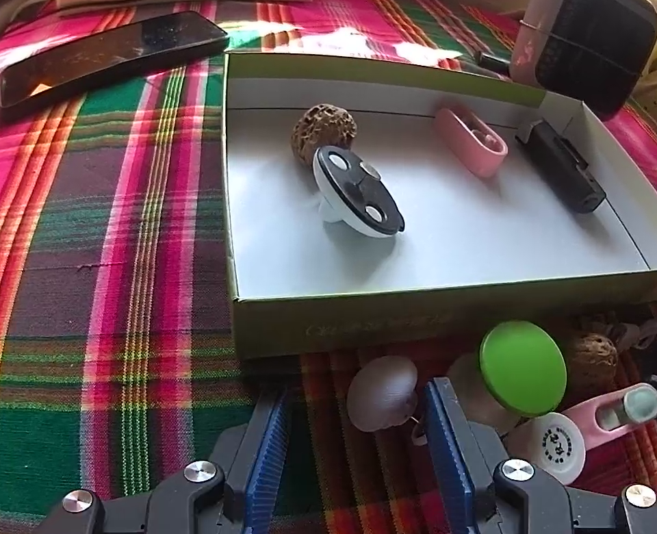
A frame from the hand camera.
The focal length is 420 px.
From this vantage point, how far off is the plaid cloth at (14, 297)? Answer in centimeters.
Depth: 13.2 cm.

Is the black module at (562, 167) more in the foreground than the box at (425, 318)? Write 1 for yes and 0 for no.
0

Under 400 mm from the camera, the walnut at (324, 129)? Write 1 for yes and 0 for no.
1

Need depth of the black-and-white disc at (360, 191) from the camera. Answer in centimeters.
Close to 16.2 cm.

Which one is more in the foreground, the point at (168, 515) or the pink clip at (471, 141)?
It's the point at (168, 515).

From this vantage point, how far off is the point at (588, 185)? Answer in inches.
8.0 in, roughly.

